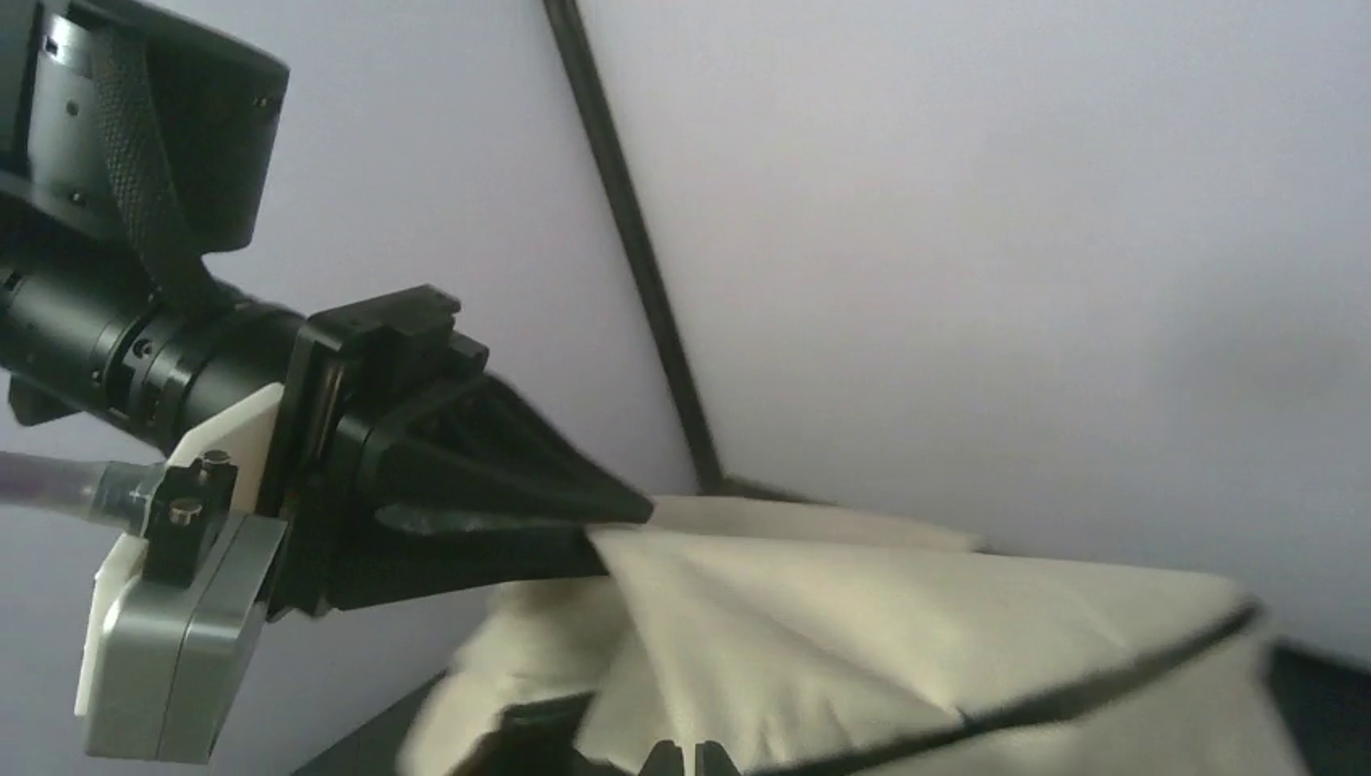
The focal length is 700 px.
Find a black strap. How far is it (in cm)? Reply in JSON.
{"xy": [159, 233], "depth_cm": 18.0}
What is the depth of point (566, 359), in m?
0.863
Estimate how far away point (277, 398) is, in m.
0.172
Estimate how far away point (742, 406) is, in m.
0.892
